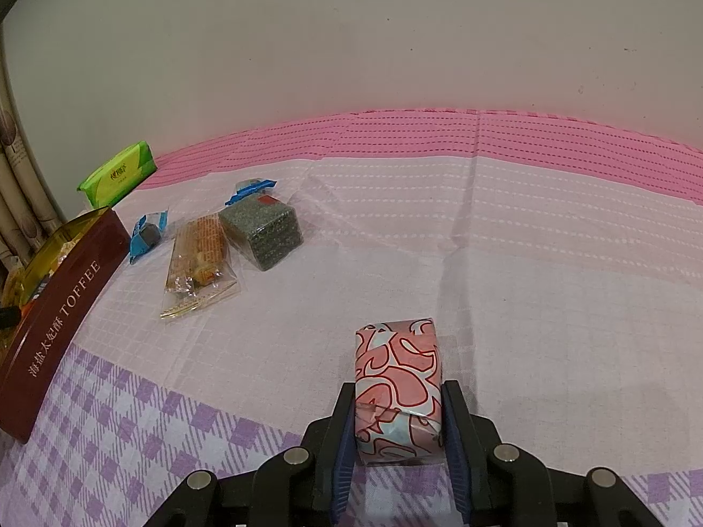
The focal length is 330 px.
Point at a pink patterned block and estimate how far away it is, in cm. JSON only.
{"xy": [397, 362], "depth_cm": 11.0}
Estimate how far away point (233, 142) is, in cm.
38.1
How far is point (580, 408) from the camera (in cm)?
11.6
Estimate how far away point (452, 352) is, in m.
0.141
